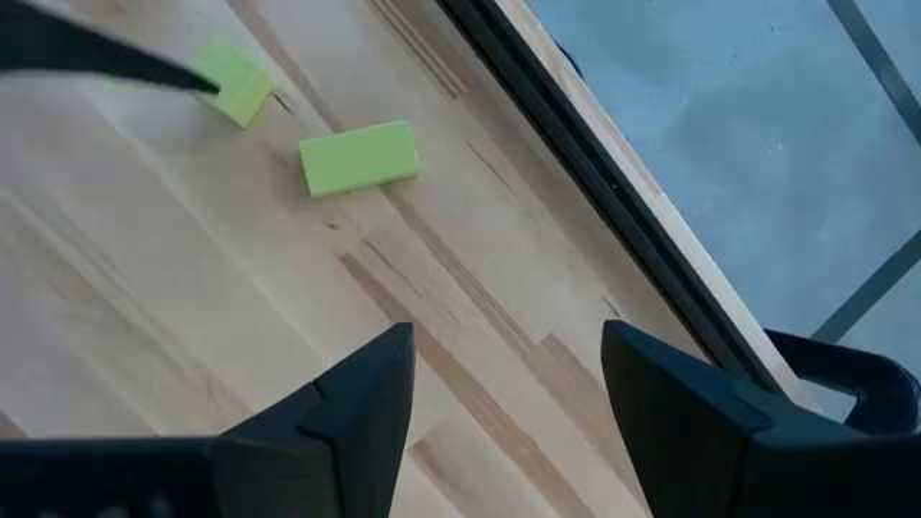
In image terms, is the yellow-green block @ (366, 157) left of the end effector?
yes
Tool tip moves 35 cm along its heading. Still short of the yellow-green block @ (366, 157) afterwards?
no
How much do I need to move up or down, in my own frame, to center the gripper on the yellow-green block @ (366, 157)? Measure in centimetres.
1.9 cm up
